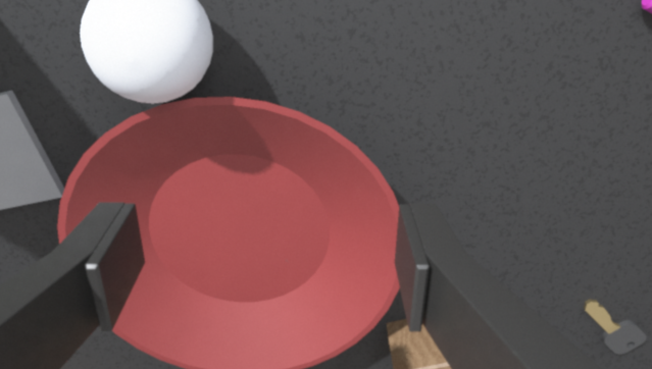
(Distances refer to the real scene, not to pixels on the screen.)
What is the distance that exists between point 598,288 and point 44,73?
271 millimetres

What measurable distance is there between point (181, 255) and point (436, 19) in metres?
0.153

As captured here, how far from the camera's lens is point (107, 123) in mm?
221

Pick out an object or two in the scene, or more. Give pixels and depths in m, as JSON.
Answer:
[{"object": "ball", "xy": [146, 38], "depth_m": 0.162}, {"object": "plate", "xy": [244, 234], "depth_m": 0.245}, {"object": "key", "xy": [615, 332], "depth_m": 0.280}]

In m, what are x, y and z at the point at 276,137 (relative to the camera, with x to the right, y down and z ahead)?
(-0.020, -0.019, 0.211)

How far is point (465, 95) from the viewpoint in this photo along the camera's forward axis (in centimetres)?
21.7

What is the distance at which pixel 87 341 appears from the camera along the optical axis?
283 millimetres

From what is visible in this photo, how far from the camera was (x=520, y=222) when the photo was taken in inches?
9.79

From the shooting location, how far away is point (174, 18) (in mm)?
166

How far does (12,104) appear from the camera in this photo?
0.212 m

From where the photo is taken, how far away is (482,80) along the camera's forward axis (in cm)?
21.4

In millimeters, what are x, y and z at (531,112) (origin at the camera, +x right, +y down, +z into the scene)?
(84, -30, 221)

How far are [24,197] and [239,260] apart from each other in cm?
9.7

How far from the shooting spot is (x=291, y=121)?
20.0 centimetres
